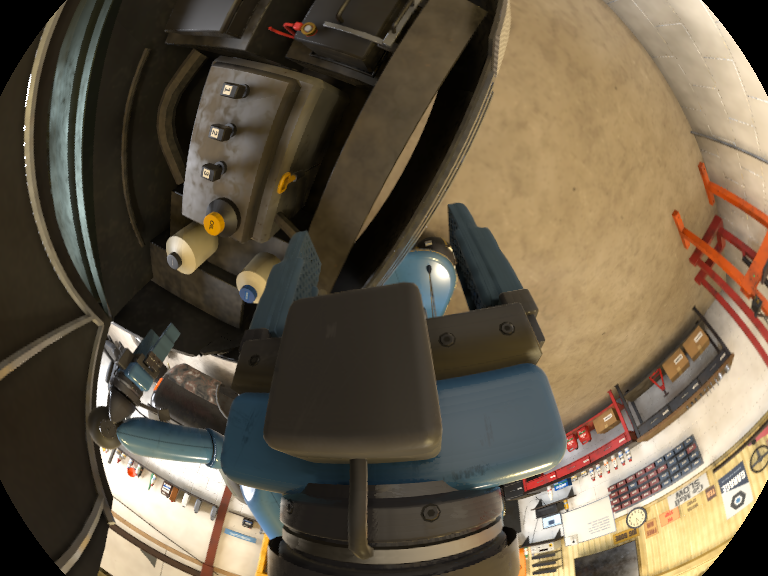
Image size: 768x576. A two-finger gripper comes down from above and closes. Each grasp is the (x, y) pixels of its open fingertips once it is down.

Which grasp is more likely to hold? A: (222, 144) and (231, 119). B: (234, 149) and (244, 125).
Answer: A

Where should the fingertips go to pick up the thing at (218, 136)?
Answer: [[220, 145], [229, 117]]

